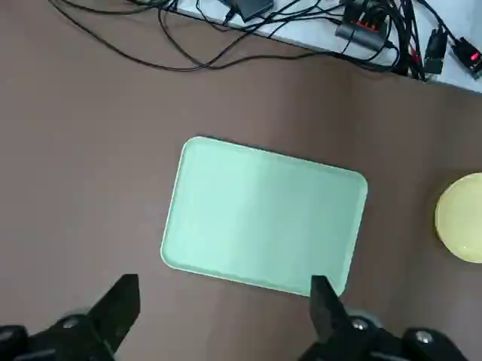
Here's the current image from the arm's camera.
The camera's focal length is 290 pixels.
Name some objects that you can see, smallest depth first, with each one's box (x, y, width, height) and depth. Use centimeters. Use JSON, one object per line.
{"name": "black electronic adapter", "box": [424, 26, 24, 48], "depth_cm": 59.5}
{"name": "light green tray", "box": [160, 137, 208, 159], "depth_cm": 59.8}
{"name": "yellow plate", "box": [435, 173, 47, 90], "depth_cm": 60.4}

